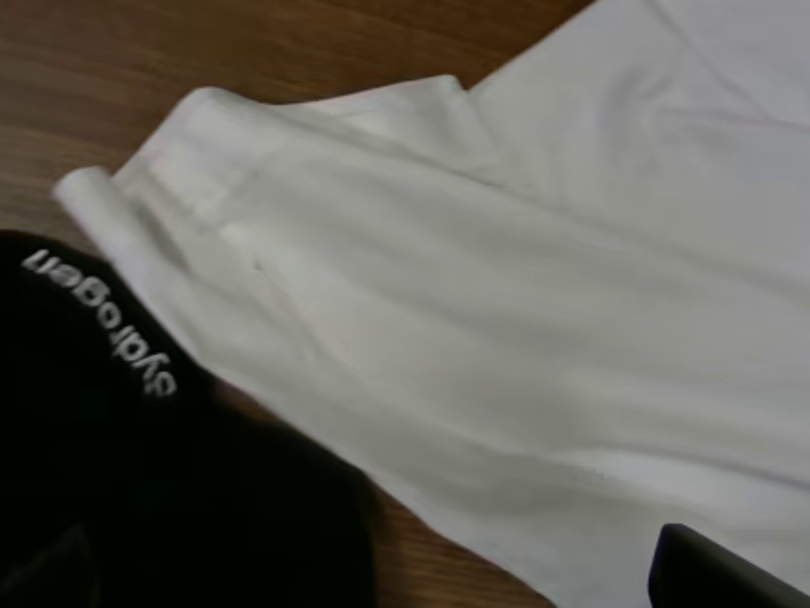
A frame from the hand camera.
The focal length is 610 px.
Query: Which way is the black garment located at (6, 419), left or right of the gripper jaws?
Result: Going by the photo, left.
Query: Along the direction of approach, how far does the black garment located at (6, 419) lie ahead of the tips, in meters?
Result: Something like 0.07 meters.
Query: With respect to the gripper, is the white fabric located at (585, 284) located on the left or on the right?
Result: Right, I think.
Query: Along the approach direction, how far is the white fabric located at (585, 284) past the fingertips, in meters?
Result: Still 0.14 meters.
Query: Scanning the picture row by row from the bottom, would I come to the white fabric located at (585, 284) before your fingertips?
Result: No.
